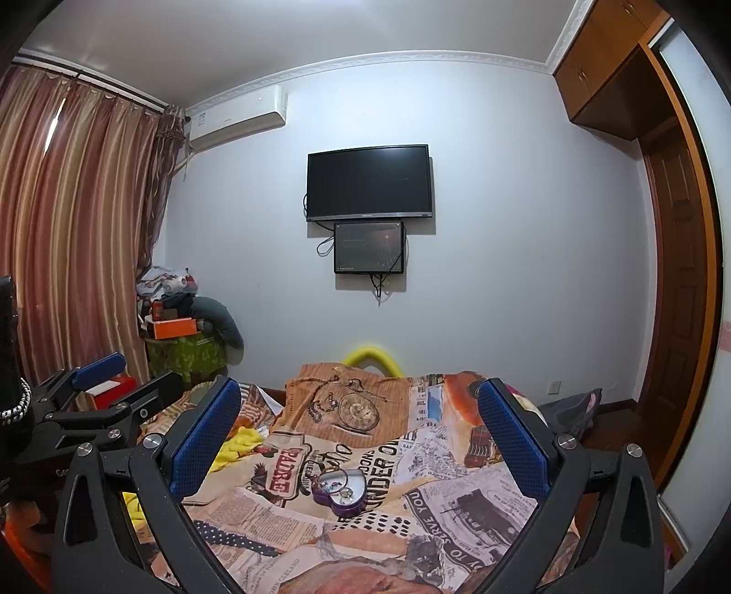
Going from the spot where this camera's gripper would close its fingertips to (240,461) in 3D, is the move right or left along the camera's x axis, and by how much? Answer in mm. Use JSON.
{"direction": "left", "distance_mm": 244}

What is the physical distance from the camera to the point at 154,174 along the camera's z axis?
163.5 centimetres

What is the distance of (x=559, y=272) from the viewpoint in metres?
1.362

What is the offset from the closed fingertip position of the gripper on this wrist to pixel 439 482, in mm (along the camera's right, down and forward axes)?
(147, 283, 282)

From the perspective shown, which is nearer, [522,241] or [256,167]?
[522,241]

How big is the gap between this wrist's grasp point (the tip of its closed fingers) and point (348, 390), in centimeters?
76.7

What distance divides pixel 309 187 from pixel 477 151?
103.9cm

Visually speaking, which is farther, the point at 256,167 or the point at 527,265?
the point at 256,167

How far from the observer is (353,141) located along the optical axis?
1.557 m

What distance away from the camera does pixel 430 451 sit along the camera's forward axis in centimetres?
54.0

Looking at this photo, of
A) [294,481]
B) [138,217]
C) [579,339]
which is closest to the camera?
[294,481]

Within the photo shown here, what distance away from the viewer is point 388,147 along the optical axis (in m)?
1.452

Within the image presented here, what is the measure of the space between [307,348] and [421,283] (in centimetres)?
80.8

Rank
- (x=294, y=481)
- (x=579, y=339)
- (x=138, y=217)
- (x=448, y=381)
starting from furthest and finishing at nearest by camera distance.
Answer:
1. (x=138, y=217)
2. (x=579, y=339)
3. (x=448, y=381)
4. (x=294, y=481)

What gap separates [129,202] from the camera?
1443 mm

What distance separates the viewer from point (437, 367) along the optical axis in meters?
1.590

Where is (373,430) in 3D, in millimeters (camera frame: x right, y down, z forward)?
(47, 367, 748)

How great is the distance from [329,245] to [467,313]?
2.953ft

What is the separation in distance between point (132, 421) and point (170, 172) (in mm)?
2527

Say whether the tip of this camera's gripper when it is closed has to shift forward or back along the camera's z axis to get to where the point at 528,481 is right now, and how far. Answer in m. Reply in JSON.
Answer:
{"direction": "back", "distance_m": 0.057}

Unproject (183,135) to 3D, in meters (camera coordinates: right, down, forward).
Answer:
(-1.489, -1.430, 1.777)

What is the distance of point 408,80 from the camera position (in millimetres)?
1426

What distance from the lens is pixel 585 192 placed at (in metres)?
1.252

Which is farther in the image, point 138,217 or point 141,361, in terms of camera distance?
point 138,217

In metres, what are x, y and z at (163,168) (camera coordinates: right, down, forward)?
(-1.580, -1.097, 1.724)

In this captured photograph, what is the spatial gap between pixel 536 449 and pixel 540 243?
5.580ft

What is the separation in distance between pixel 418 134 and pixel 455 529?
1.805 meters
